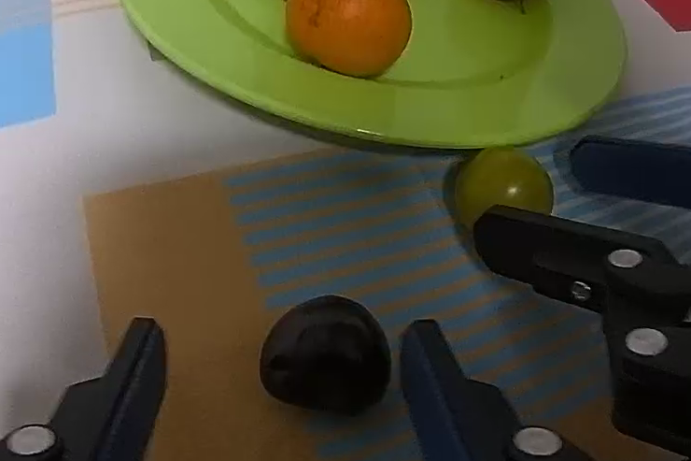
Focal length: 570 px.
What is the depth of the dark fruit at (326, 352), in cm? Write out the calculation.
True size: about 2.5 cm
Opposite edges: (317, 410), (337, 295)
Size in pixels = sqrt((337 - 317)^2 + (410 - 295)^2) = 117 px
Distance from the camera = focal length * true size / size in pixels = 570 * 2.5 / 117 = 12.2 cm
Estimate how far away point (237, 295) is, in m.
0.144
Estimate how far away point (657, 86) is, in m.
0.219
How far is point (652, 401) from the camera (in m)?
0.071
